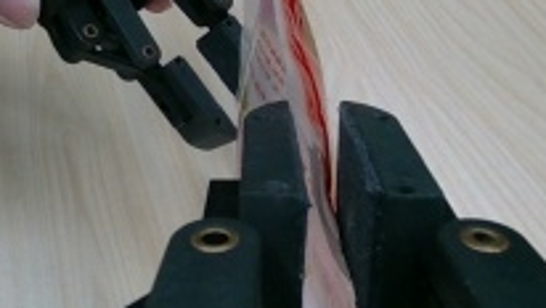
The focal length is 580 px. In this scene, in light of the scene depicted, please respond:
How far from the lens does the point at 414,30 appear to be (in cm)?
40.7

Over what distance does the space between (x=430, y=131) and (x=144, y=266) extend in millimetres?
188

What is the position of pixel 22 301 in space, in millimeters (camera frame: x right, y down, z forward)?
(-125, 73, 289)

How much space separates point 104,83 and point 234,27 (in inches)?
6.28

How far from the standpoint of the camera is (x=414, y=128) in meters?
0.357

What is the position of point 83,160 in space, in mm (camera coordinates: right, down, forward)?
(-111, 4, 335)

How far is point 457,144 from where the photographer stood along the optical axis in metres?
0.353

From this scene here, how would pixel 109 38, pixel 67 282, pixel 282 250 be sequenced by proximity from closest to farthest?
pixel 282 250, pixel 109 38, pixel 67 282

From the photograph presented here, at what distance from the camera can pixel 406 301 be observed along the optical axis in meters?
0.081

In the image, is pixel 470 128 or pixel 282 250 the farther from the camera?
pixel 470 128

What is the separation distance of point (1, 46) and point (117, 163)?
0.428ft

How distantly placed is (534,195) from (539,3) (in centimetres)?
17.2

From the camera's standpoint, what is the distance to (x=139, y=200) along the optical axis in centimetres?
32.3

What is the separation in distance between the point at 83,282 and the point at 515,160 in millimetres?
256

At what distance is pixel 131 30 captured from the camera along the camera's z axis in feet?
0.662

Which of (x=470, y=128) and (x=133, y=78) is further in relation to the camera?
(x=470, y=128)

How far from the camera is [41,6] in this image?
0.200m

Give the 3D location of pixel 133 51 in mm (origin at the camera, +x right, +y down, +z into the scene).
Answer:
(-49, -36, 202)

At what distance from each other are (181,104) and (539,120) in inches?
9.95

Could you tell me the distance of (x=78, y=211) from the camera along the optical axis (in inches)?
12.50

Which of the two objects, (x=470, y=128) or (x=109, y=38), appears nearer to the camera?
(x=109, y=38)

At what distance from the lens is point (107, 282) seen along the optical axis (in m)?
0.296

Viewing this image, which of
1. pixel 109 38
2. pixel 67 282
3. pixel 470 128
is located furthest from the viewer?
pixel 470 128
